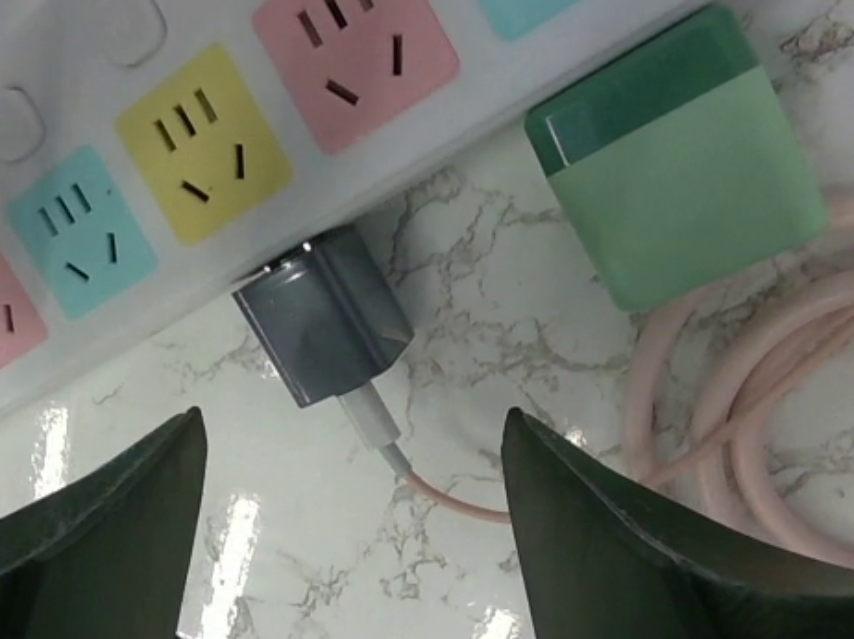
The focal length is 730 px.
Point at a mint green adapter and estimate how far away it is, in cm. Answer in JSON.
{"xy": [683, 180], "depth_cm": 13.1}
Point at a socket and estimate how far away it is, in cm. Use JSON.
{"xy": [353, 37], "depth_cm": 14.4}
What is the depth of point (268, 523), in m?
0.223
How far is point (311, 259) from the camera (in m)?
0.163
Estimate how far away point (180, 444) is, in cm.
13.0
